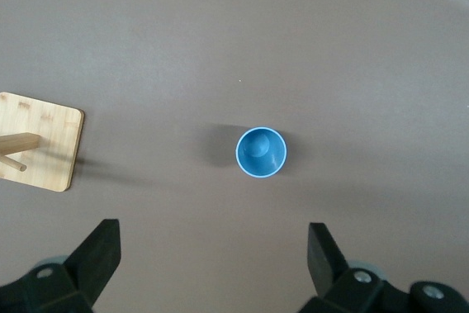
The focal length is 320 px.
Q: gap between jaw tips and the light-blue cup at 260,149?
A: approx 43.7 cm
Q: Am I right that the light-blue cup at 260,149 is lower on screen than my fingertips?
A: no
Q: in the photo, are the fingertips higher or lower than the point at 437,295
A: higher
